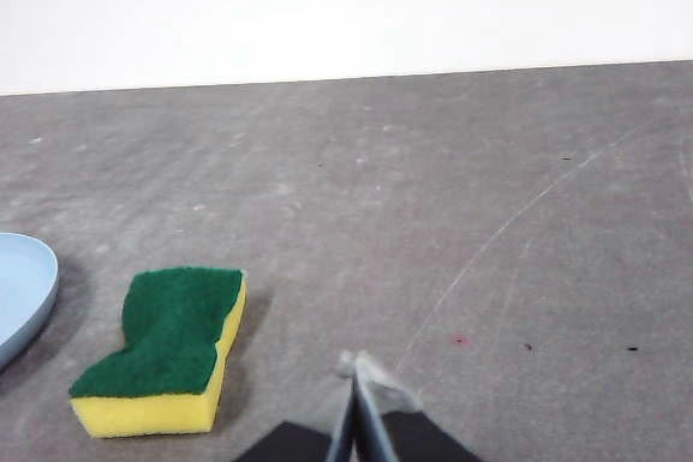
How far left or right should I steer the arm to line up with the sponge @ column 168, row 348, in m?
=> 0.095 m to the left
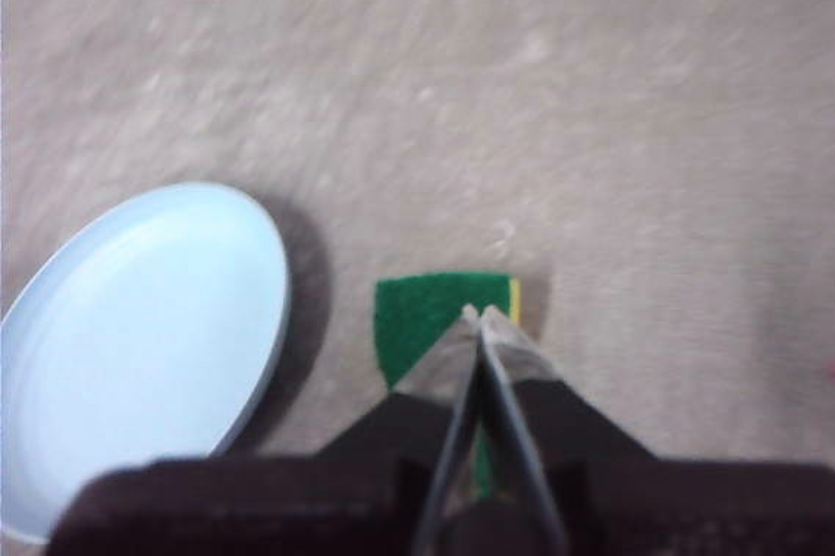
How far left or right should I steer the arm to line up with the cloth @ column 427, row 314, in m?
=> 0.024 m to the left
